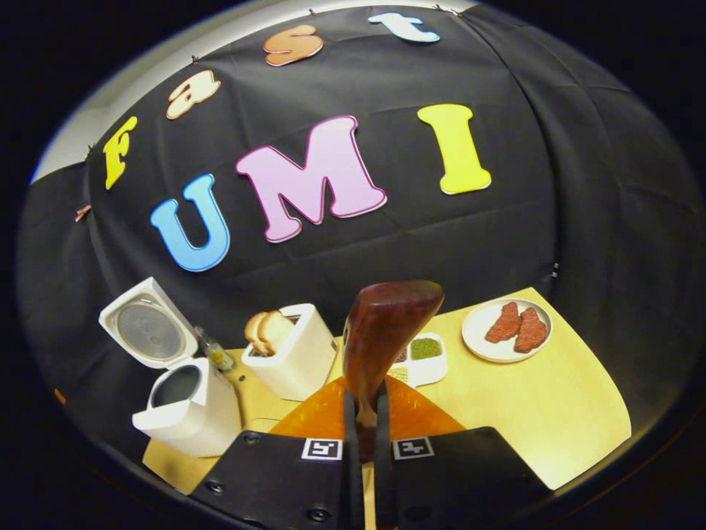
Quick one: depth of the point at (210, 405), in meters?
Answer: 0.322
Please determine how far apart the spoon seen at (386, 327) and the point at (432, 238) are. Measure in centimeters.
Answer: 60.0
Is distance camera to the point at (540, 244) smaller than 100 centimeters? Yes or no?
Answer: Yes.
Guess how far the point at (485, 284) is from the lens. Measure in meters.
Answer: 0.679
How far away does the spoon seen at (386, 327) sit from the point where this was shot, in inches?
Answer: 3.1
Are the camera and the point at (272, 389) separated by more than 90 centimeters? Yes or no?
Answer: No.
